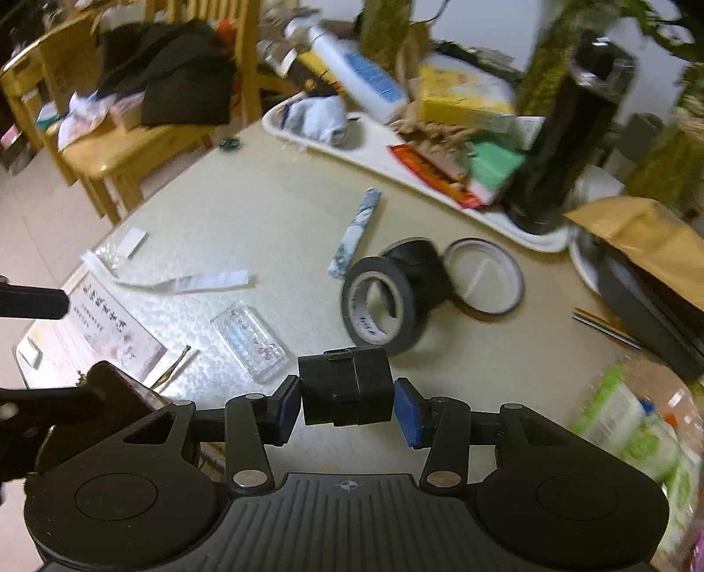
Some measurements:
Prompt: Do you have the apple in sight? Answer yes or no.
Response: no

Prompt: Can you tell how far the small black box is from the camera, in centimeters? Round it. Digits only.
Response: 15

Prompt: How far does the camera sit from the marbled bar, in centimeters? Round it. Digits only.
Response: 31

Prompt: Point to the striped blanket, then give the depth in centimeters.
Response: not found

